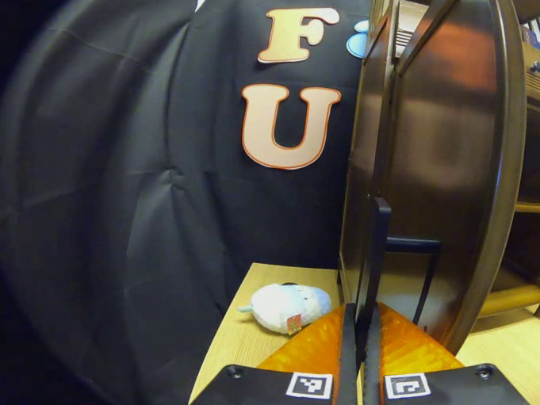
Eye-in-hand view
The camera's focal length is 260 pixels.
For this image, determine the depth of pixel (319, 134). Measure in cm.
82.8 cm or so.

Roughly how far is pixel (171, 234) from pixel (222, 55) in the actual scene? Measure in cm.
I get 78.1 cm.

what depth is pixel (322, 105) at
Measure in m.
Maybe 0.804 m.

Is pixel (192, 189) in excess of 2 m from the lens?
No.

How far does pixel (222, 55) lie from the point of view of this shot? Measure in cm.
I'd say 84.9 cm.

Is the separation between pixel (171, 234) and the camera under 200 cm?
Yes.

